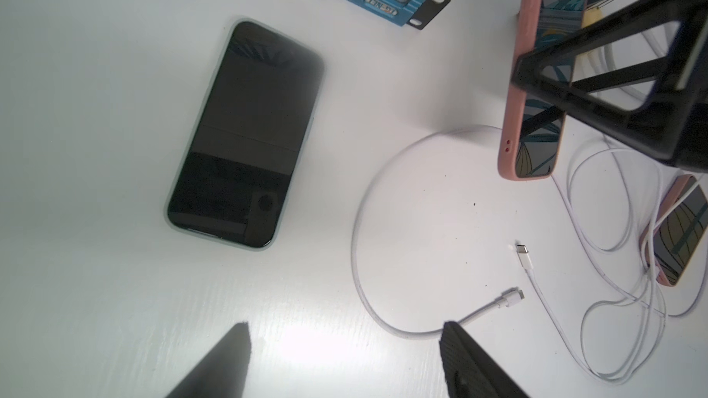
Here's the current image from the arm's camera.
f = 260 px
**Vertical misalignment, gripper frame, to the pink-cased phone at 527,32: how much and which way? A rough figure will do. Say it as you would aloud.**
Up by ninety-five millimetres.

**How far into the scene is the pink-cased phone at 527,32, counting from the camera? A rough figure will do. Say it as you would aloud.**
One hundred seventy-one millimetres.

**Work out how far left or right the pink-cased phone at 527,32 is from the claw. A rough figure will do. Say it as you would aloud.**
Right by one hundred twenty millimetres.

